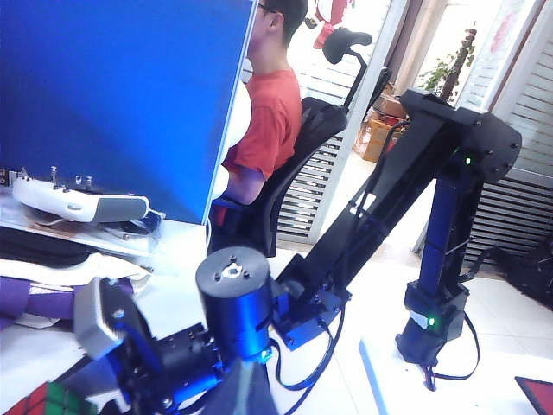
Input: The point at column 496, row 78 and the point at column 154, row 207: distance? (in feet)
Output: 8.4 ft
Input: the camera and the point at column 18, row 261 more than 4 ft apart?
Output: No
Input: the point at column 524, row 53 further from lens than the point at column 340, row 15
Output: Yes
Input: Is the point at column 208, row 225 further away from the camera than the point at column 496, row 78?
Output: No
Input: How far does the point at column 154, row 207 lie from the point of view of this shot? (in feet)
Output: 2.6 ft
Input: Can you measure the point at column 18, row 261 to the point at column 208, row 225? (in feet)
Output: 1.3 ft
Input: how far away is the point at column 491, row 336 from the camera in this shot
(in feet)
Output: 7.3 ft
